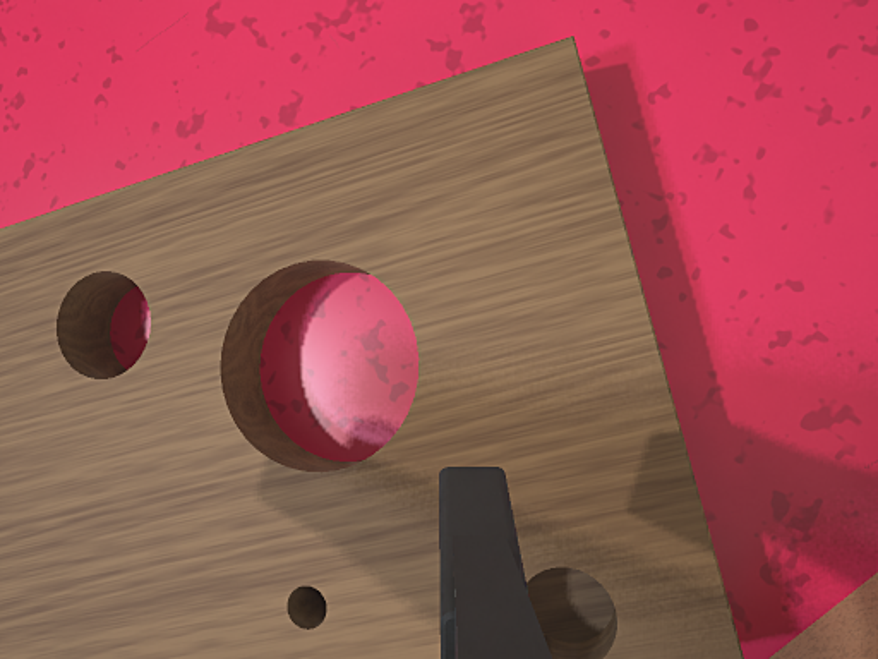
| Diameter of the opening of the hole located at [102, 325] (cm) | 3 |
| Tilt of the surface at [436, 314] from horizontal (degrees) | 0 |
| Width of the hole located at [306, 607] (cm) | 1 |
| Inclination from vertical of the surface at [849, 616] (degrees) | 0 |
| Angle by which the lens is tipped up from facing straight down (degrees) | 13 |
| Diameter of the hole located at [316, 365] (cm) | 5 |
